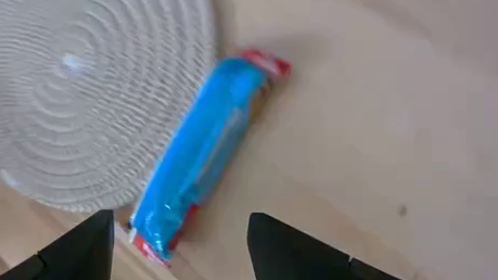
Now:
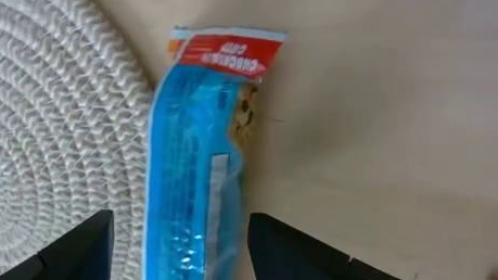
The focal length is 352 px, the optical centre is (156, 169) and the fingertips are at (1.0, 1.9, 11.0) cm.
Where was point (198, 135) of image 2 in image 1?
[234, 93]
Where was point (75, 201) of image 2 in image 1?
[129, 108]
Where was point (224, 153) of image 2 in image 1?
[243, 108]
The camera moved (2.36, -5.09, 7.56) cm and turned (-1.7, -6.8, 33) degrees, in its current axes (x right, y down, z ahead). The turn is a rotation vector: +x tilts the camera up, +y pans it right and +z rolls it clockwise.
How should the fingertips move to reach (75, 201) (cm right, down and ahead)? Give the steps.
In image 1: (129, 108)
Lens distortion: small
With the camera's turn undone = (129, 108) rotated by (1.7, 6.8, -33) degrees = (137, 111)
Parallax in y = 111 - 201 = -90 px
Pixels from centre = 111 - 169 = -58 px
Depth = (focal length * move down - pixels from centre * move ahead) / parallax = (352 * (-5.09) - (-58) * 7.56) / (-90) = (-1791.68 - (-438.48)) / (-90) = -1353.2 / (-90) = 15.0 cm
Right of the camera = (x - centre x) * depth / focal length = (75 - 156) * 15.0 / 352 = -3.5 cm
Down from the camera = (y - centre y) * depth / focal length = (201 - 169) * 15.0 / 352 = 1.4 cm
From the fingertips = (right, down, depth) - fingertips = (-3.5, 1.4, 15.0) - (1.0, 1.9, 11.0) = (-4.5, -0.5, 4.0) cm
Would the fingertips close on that exact spot? no
